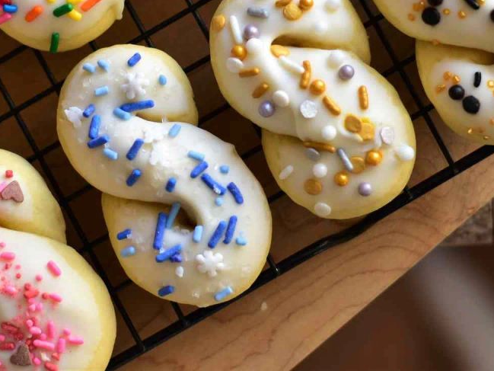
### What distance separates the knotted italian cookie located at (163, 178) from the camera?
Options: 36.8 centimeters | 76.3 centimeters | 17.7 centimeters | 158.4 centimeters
36.8 centimeters

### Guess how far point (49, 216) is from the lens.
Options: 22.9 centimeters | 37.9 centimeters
37.9 centimeters

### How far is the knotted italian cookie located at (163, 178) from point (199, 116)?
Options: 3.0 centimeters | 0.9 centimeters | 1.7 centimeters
3.0 centimeters

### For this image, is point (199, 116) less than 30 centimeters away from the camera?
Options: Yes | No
No

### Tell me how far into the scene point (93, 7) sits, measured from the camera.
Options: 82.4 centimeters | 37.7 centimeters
37.7 centimeters

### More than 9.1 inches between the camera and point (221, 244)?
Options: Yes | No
Yes

